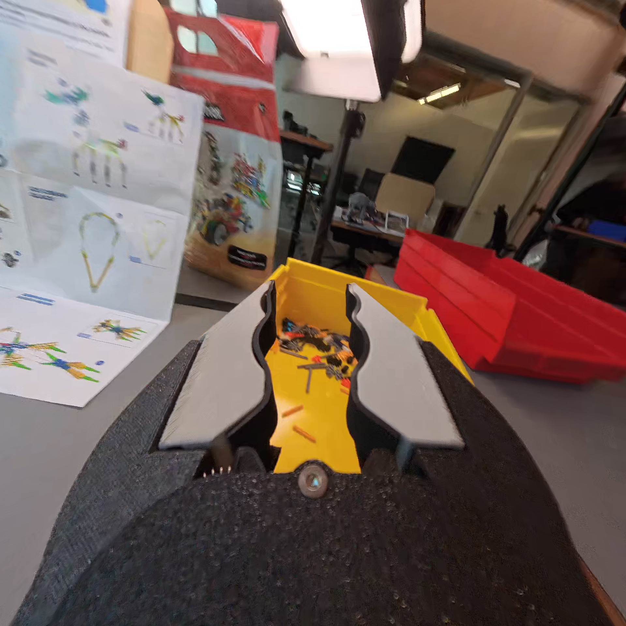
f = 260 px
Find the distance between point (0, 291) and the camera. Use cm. 33.1 cm
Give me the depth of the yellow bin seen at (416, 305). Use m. 0.383 m
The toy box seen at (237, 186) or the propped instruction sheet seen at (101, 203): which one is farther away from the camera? the toy box
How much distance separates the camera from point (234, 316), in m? 0.106 m
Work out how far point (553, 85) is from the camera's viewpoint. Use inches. 121.2 in
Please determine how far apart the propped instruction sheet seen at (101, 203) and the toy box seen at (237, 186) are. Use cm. 17.8 cm
